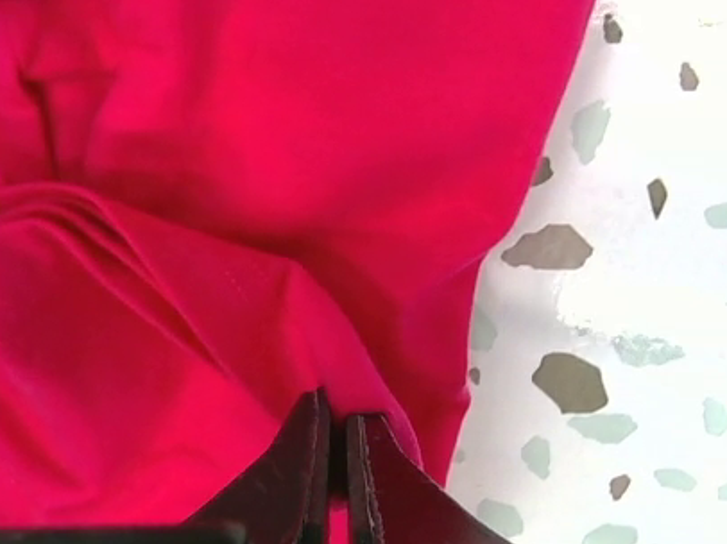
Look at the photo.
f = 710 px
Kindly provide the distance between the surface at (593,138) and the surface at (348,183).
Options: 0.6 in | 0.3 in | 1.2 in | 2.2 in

2.2 in

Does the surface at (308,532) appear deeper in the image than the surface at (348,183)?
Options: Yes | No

No

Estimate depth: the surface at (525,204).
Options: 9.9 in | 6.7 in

6.7 in

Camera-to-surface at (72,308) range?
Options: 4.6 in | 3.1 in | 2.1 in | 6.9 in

6.9 in

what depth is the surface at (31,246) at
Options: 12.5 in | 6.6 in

6.6 in

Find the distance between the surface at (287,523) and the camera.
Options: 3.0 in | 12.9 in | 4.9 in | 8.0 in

3.0 in

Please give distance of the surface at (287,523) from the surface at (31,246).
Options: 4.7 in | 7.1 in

4.7 in

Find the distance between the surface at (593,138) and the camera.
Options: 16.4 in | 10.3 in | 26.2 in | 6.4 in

6.4 in

